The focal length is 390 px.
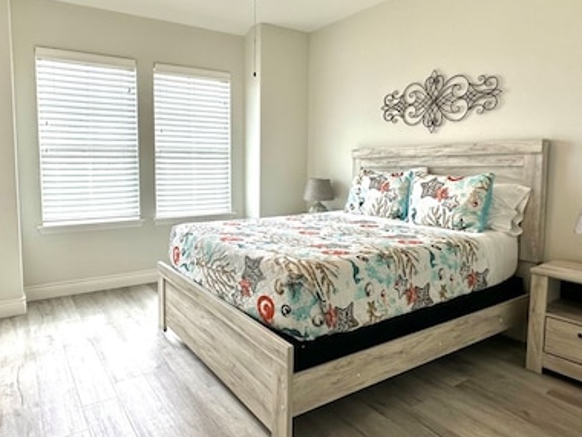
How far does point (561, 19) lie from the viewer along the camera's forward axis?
2668 mm

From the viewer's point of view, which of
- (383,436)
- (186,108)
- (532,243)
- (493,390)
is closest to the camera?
(383,436)

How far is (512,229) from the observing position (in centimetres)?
286

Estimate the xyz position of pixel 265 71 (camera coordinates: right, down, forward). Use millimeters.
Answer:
(-309, -1605, 4122)

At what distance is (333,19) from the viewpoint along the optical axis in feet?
13.2

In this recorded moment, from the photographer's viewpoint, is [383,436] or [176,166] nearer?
[383,436]

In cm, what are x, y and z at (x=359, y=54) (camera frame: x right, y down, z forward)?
(64, -164, 391)

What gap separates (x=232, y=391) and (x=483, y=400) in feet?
4.31

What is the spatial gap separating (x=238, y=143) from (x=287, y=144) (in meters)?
0.56

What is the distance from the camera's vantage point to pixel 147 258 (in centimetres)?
390

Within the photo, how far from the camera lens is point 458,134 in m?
3.25

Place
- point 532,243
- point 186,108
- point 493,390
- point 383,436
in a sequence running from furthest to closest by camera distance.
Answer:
point 186,108 → point 532,243 → point 493,390 → point 383,436

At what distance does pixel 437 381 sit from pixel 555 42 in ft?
7.39

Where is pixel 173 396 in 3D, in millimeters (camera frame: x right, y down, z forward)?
(-646, 940, 2076)

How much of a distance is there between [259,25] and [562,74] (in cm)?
269

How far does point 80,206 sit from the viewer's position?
3430 mm

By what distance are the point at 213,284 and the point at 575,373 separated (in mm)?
2050

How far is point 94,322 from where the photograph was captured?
2.89 metres

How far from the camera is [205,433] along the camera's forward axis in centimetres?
183

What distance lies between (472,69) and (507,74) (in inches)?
10.3

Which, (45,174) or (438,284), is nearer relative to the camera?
(438,284)

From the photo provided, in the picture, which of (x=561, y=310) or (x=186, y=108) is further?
(x=186, y=108)

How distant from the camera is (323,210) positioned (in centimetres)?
430
